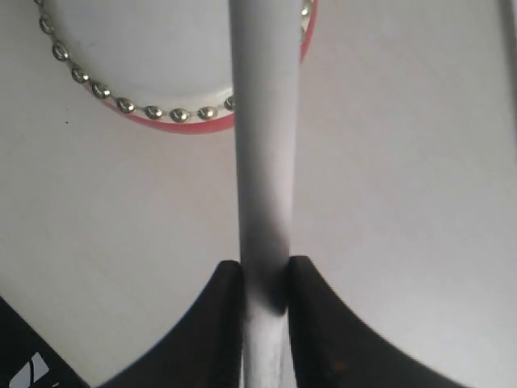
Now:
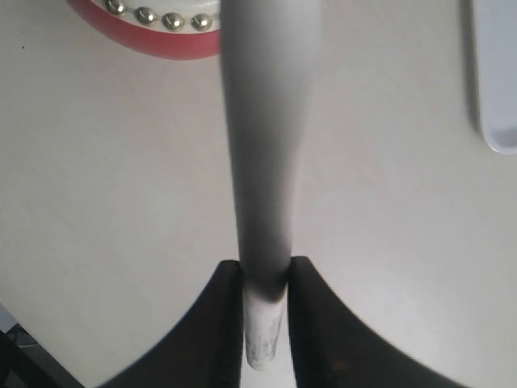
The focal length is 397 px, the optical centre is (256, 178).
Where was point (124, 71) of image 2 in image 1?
[155, 136]
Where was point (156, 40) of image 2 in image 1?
[169, 127]
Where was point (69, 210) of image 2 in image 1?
[109, 266]
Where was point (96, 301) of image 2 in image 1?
[136, 351]
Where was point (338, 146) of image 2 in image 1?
[373, 197]
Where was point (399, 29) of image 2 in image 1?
[435, 73]
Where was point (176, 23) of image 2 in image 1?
[183, 117]
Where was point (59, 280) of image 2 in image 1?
[102, 330]
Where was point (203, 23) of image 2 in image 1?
[209, 114]
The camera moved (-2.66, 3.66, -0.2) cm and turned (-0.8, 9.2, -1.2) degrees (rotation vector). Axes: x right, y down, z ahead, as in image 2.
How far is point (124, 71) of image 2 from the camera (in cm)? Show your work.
In image 1: (155, 136)
Lens distortion: small
Without the rotation = (155, 136) rotated by (0.8, -9.2, 1.2) degrees = (84, 125)
Shift in y = 125 − 71 = 54 px
Pixels from centre = 125 − 178 = -53 px
Depth = (focal length × move down − pixels from centre × move ahead) / shift = (397 × 3.66 − (-53) × (-0.2)) / 54 = (1453.02 − 10.6) / 54 = 1442.42 / 54 = 26.7 cm
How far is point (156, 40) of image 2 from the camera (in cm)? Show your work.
In image 1: (169, 127)
Lens distortion: small
Without the rotation = (169, 127) rotated by (0.8, -9.2, 1.2) degrees = (100, 116)
Shift in y = 116 − 40 = 76 px
Pixels from centre = 116 − 178 = -62 px
Depth = (focal length × move down − pixels from centre × move ahead) / shift = (397 × 3.66 − (-62) × (-0.2)) / 76 = (1453.02 − 12.4) / 76 = 1440.62 / 76 = 19.0 cm
